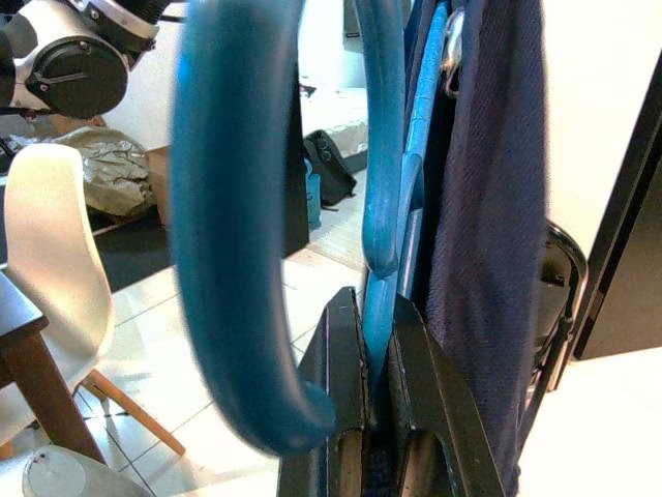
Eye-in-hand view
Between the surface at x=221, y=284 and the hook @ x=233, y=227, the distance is 0.9 centimeters.
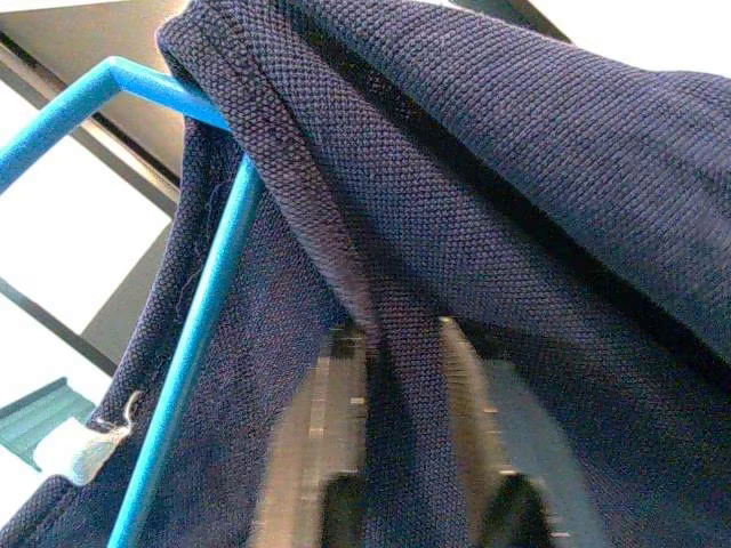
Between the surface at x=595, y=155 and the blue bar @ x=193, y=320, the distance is 8.2 centimeters.
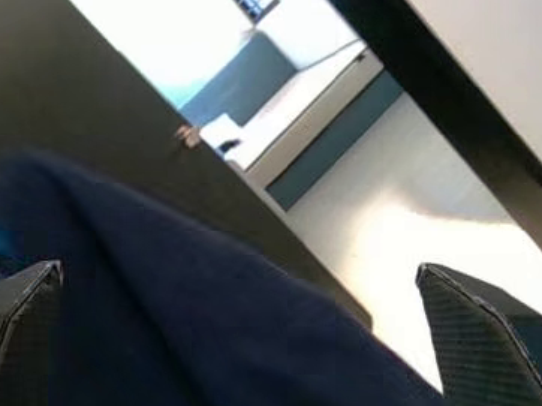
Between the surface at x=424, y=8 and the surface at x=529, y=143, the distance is 26.9 centimeters.
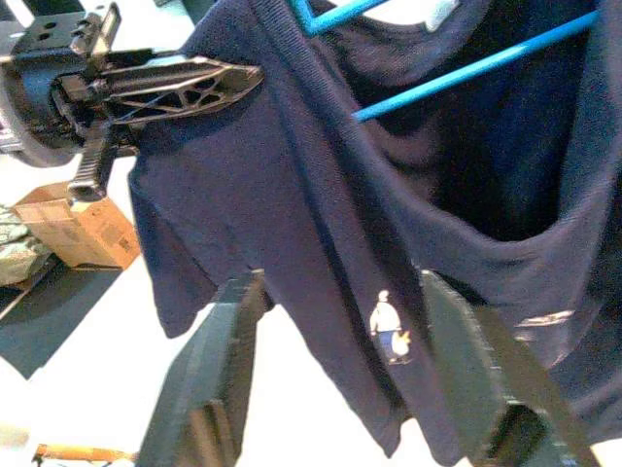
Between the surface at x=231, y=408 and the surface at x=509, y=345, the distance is 5.7 centimeters.
